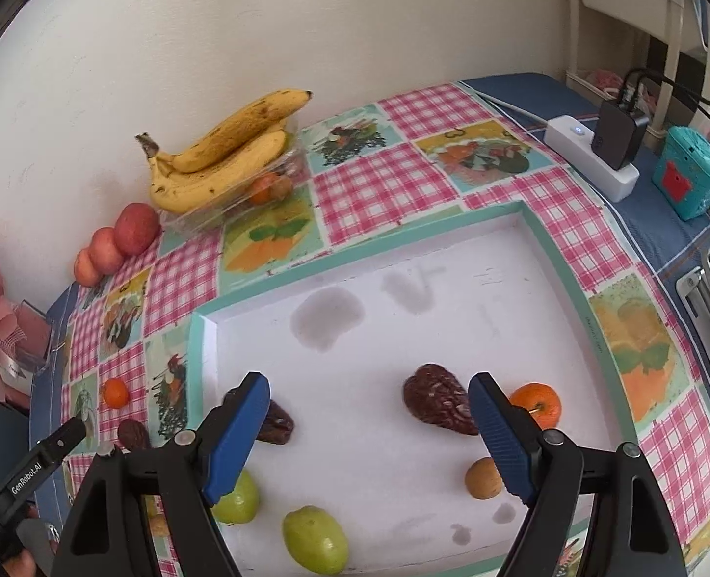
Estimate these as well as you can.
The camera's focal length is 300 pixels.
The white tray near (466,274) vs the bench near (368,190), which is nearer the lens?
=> Closer: the white tray
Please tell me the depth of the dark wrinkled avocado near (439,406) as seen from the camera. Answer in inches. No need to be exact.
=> Close to 6 in.
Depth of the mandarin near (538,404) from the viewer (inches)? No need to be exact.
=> Its depth is about 5 in.
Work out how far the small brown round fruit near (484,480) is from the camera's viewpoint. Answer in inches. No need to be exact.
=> Depth: 5 in.
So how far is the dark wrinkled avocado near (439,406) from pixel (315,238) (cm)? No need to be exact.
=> roughly 18 cm
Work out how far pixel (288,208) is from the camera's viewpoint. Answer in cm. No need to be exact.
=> About 30 cm.
